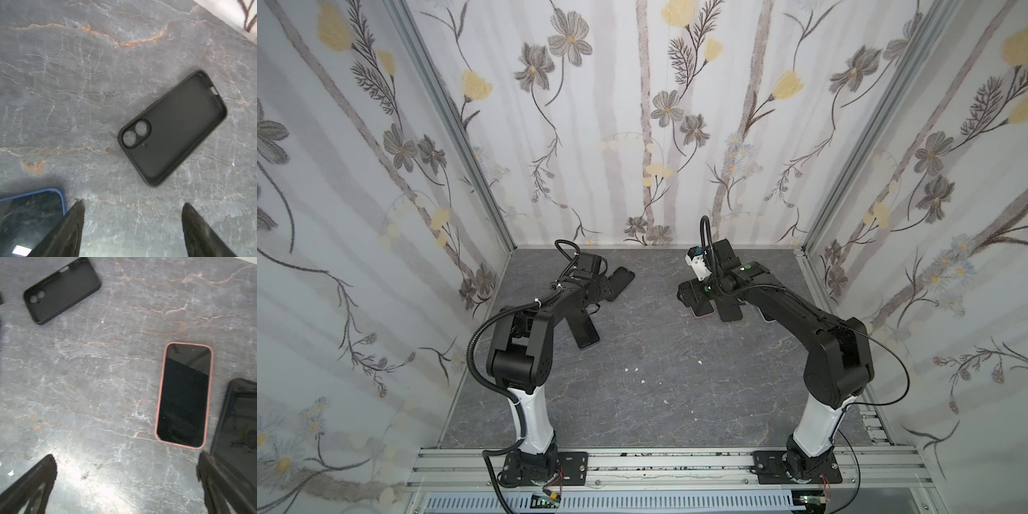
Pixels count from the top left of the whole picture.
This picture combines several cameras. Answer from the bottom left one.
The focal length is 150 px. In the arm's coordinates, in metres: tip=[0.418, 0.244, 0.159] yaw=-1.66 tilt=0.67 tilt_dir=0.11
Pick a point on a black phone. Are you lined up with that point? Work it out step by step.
Black phone: at (249, 426)
Where the gripper would land if lowered straight down: (138, 430)
Offset right in the picture ~ 0.160 m
Offset up in the picture ~ 0.007 m
Picture right, in the arm's axes = (cos(yaw), sin(yaw)) = (cos(-1.66), sin(-1.66)) = (-0.089, -0.996)
Picture up, in the arm's axes = (-sin(yaw), cos(yaw)) = (0.996, -0.089)
Move = offset right * picture right + offset up * picture up = 0.160 * (-0.089, -0.996) + 0.007 * (0.996, -0.089) = (-0.007, -0.160) m
Goal = tip + move = (0.418, 0.244) + (-0.007, -0.160) = (0.411, 0.084) m
Length of the move = sqrt((-0.007)**2 + (-0.160)**2) = 0.160 m
Lined up (within 0.02 m)? 0.160 >= 0.02, so no
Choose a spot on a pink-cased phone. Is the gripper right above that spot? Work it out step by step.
Pink-cased phone: at (185, 395)
Where the gripper would land if lowered straight down: (138, 430)
Offset right in the picture ~ 0.074 m
Offset up in the picture ~ 0.051 m
Picture right, in the arm's axes = (cos(yaw), sin(yaw)) = (cos(-1.66), sin(-1.66)) = (-0.089, -0.996)
Picture up, in the arm's axes = (-sin(yaw), cos(yaw)) = (0.996, -0.089)
Move = offset right * picture right + offset up * picture up = 0.074 * (-0.089, -0.996) + 0.051 * (0.996, -0.089) = (0.044, -0.078) m
Goal = tip + move = (0.418, 0.244) + (0.044, -0.078) = (0.462, 0.166) m
Length of the move = sqrt(0.044**2 + (-0.078)**2) = 0.090 m
Lined up (within 0.02 m)? 0.090 >= 0.02, so no
